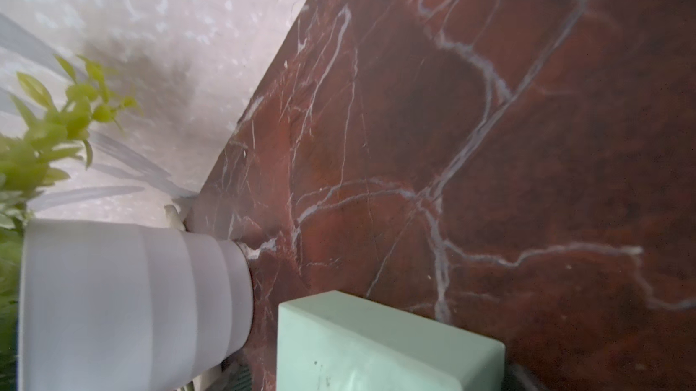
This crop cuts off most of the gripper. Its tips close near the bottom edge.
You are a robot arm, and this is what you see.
<question>So is the marble located at (501, 157) left of the fingers, or right of them? Tell me briefly.</question>
<answer>Confirmed: right.</answer>
<question>How much more must the gripper move forward for its fingers to be level with the marble located at (501, 157), in cm? Tell me briefly.</question>
<answer>About 3.7 cm, forward only.</answer>
<question>Teleop question: on the wrist feed, do I drive up or down to aim at the marble located at (501, 157)? Answer in a sentence.</question>
<answer>It has to go up to point at the marble located at (501, 157).</answer>
